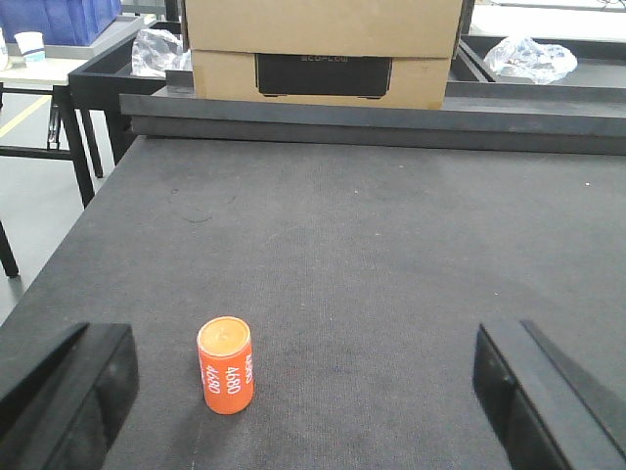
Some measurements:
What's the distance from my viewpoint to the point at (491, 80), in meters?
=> 1.325 m
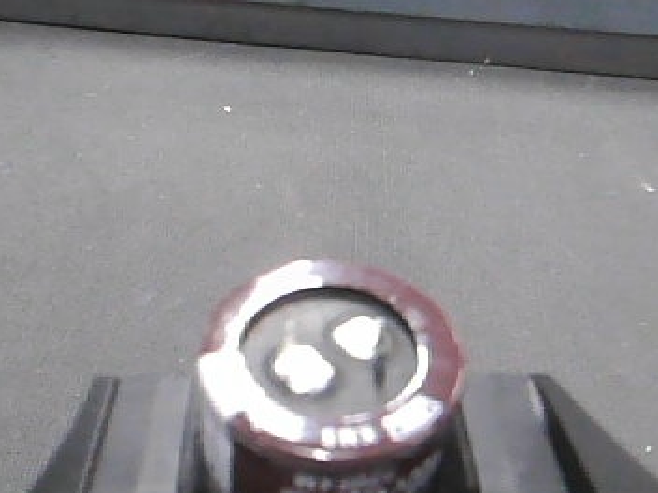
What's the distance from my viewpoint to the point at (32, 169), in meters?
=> 0.611 m
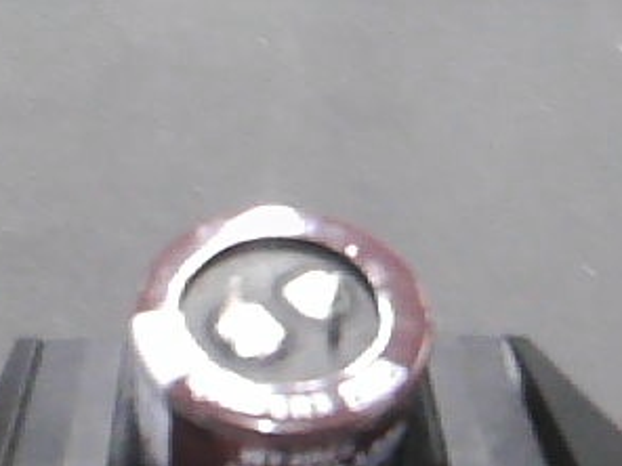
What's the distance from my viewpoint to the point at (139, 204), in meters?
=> 0.614 m
